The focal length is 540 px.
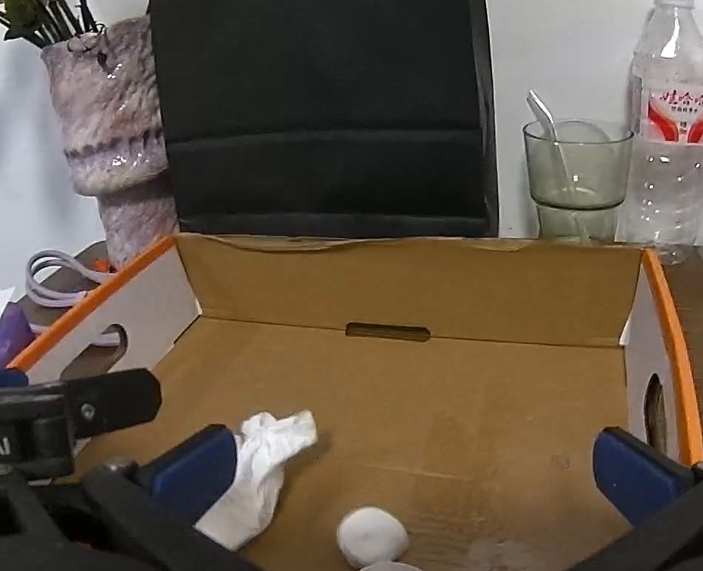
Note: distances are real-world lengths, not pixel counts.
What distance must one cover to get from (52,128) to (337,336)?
504 millimetres

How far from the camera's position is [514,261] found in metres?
0.303

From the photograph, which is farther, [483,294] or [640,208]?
[640,208]

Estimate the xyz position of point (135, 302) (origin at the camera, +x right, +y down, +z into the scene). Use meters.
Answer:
(-0.147, 0.011, 0.353)

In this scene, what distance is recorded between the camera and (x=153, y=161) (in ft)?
1.481

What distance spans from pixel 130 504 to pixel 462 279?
0.881 feet

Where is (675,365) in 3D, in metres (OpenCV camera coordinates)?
(0.128, 0.032, 0.189)

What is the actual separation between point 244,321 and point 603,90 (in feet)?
1.105

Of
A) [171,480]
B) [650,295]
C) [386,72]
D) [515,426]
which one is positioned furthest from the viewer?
[386,72]

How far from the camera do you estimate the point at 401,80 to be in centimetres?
33.2

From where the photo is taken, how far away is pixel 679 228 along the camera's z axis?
37.4 cm

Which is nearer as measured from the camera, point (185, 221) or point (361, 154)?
point (361, 154)

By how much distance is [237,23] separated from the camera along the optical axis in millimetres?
356

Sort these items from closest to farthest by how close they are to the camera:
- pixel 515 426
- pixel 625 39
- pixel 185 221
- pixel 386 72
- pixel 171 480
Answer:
1. pixel 171 480
2. pixel 515 426
3. pixel 386 72
4. pixel 625 39
5. pixel 185 221

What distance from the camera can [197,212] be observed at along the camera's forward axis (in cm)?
43.6

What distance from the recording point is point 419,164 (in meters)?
0.355

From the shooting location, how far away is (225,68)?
0.373 metres

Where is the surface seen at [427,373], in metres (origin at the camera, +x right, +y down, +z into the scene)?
(0.045, 0.052, 0.321)

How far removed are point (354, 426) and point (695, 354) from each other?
0.216 m

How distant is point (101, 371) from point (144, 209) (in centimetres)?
20.2

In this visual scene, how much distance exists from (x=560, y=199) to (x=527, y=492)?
224 millimetres

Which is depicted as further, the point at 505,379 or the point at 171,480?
the point at 505,379

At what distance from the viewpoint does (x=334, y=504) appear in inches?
9.72
